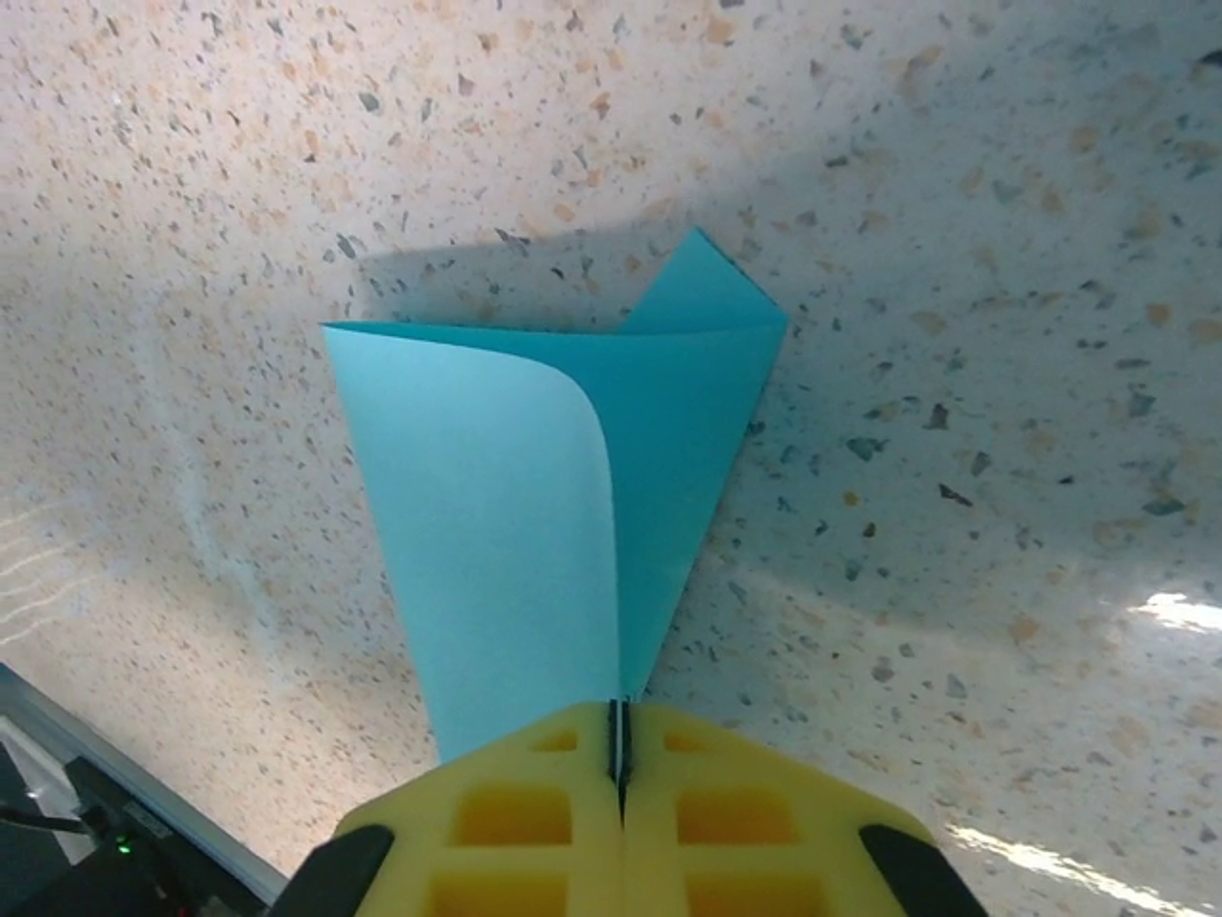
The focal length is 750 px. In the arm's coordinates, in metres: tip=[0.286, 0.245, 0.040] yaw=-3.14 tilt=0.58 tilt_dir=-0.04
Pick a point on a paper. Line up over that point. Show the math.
Paper: at (545, 469)
Where the gripper would land: (737, 612)
Offset right in the picture ~ -0.034 m
Offset up in the picture ~ 0.018 m
Picture right, in the arm's axes = (cos(yaw), sin(yaw)) = (cos(-3.14), sin(-3.14)) = (-1.000, -0.002)
Picture up, in the arm's axes = (-sin(yaw), cos(yaw)) = (0.002, -1.000)
Move = offset right * picture right + offset up * picture up = -0.034 * (-1.000, -0.002) + 0.018 * (0.002, -1.000) = (0.034, -0.018) m
Goal = tip + move = (0.286, 0.245) + (0.034, -0.018) = (0.320, 0.227) m
Length of the move = sqrt(0.034**2 + (-0.018)**2) = 0.038 m
Already lined up (within 0.02 m)? 0.038 >= 0.02, so no
